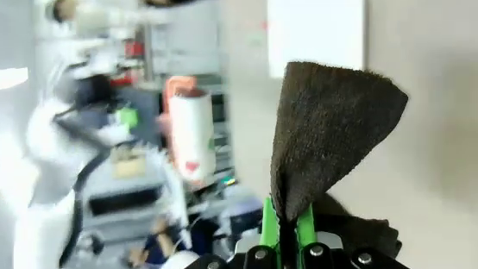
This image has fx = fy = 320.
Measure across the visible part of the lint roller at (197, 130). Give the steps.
Actual size ≈ 5.0 cm
Opposite edges: (171, 133), (213, 129)
Size in the image = √((213 − 171)² + (133 − 129)²) = 42 px
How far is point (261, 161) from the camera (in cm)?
69.5
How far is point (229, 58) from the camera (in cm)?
75.5
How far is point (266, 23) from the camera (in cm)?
57.5
